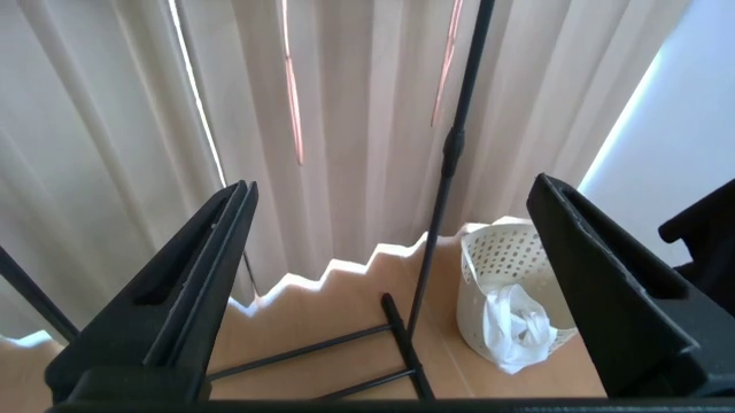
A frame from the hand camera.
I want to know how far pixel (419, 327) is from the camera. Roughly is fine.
1.3 metres.
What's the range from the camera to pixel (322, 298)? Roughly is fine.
1.4 metres.
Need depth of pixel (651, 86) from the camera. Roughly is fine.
1.3 metres.
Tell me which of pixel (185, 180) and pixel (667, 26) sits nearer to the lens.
Pixel (185, 180).
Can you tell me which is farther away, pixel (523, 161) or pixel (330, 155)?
Pixel (523, 161).
